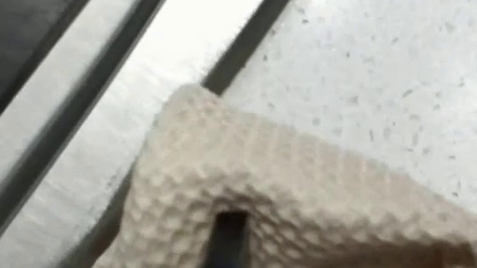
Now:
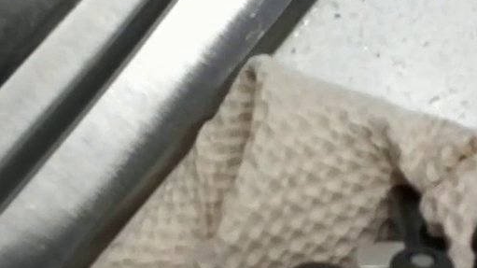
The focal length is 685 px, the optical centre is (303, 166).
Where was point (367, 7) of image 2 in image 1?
[333, 10]
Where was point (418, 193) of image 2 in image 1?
moved
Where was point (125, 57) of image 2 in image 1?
[109, 77]
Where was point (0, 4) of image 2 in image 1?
[27, 37]
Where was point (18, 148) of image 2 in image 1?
[19, 167]
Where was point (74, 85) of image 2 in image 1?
[64, 106]
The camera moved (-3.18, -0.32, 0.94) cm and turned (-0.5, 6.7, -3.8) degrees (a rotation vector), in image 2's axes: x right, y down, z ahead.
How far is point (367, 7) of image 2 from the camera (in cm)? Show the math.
Same point in image 1: (333, 10)
Lens distortion: small
With the camera's turn undone = (333, 10) rotated by (0.5, -6.7, 3.8) degrees = (263, 3)
Disparity in x = 263 - 367 = -104 px
Pixels from centre = 263 - 303 = -40 px
Depth = (focal length * move right - pixels from centre * move ahead) / disparity = (685 * (-3.18) - (-40) * 0.94) / (-104) = (-2178.3 - (-37.6)) / (-104) = -2140.7 / (-104) = 20.6 cm
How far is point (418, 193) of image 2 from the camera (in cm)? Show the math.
Same point in image 1: it moved, so can't triangulate
Depth ~ 15.9 cm
